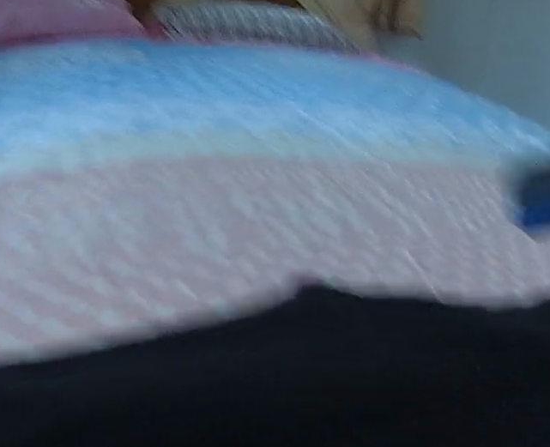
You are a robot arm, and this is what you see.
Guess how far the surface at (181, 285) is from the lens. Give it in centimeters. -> The surface at (181, 285) sits about 24.2 cm away.
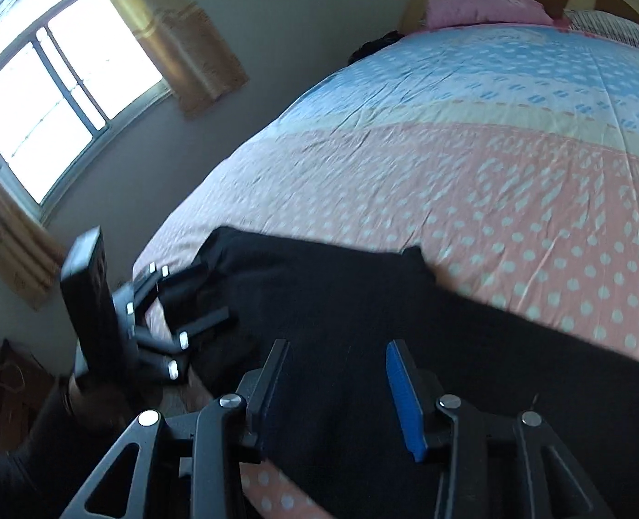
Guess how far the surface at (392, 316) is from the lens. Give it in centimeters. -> The surface at (392, 316) sits about 16.9 cm away.
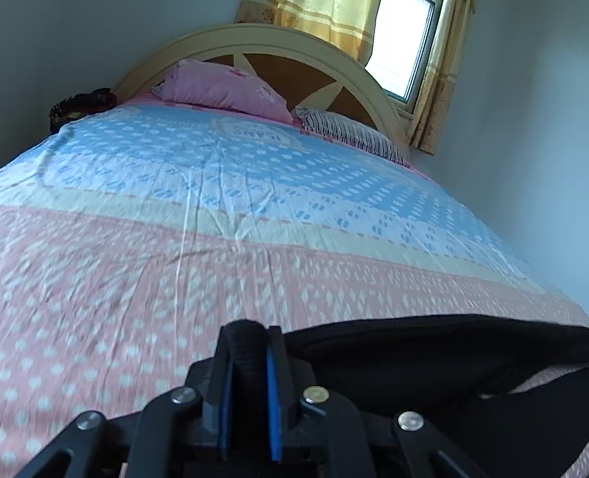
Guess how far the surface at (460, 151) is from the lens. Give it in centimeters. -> The surface at (460, 151) sits about 216.7 cm away.
